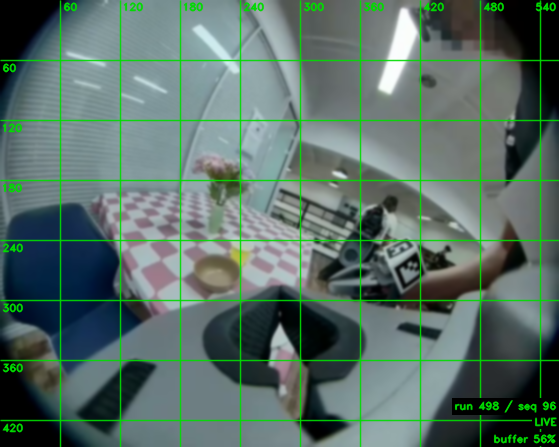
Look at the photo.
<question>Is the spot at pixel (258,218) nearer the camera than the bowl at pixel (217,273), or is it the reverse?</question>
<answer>The bowl at pixel (217,273)</answer>
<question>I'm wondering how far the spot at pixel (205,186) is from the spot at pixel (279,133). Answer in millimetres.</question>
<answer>1602 millimetres</answer>
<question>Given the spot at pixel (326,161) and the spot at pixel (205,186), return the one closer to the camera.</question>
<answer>The spot at pixel (205,186)</answer>
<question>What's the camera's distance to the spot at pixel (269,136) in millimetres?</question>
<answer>1685 millimetres</answer>
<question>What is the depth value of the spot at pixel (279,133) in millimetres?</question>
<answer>1966 millimetres</answer>
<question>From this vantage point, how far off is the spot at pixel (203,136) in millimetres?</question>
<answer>843 millimetres</answer>
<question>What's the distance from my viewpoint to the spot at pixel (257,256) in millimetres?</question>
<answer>524 millimetres</answer>
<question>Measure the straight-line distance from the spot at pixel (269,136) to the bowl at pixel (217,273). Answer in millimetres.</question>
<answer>1937 millimetres</answer>
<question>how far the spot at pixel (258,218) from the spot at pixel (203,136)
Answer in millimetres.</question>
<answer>811 millimetres</answer>
